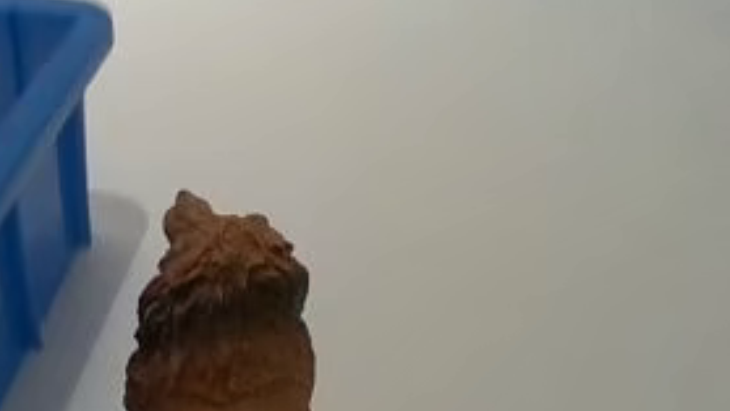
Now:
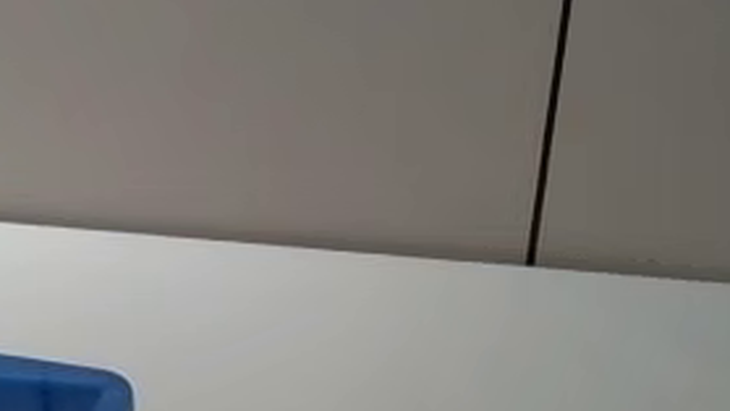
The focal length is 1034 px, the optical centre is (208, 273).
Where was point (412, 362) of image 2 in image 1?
[422, 42]
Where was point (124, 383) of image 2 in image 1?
[102, 11]
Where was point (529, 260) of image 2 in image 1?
out of view
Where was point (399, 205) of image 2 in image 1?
out of view
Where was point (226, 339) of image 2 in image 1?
[220, 12]
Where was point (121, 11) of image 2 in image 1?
out of view
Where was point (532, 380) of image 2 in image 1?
[552, 64]
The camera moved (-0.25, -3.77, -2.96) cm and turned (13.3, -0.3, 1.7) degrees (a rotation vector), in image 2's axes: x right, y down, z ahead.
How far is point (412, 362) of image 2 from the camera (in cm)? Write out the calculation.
In image 1: (422, 42)
Lens distortion: small
Corrected for the turn = (422, 42) rotated by (-13.3, 0.3, -1.7) degrees = (419, 279)
Shift in y = 279 - 362 = -83 px
Pixels from centre = 279 - 273 = 6 px
Depth = (focal length × move down - pixels from centre × move ahead) / shift = (1034 × (-3.77) - 6 × (-2.96)) / (-83) = (-3898.18 - (-17.76)) / (-83) = -3880.42 / (-83) = 46.8 cm
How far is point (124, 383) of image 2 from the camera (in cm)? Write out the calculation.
In image 1: (102, 11)
Lens distortion: small
Corrected for the turn = (102, 11) rotated by (-13.3, 0.3, -1.7) degrees = (107, 260)
Shift in y = 260 - 383 = -123 px
Pixels from centre = 260 - 273 = -13 px
Depth = (focal length × move down - pixels from centre × move ahead) / shift = (1034 × (-3.77) - (-13) × (-2.96)) / (-123) = (-3898.18 - 38.48) / (-123) = -3936.66 / (-123) = 32.0 cm
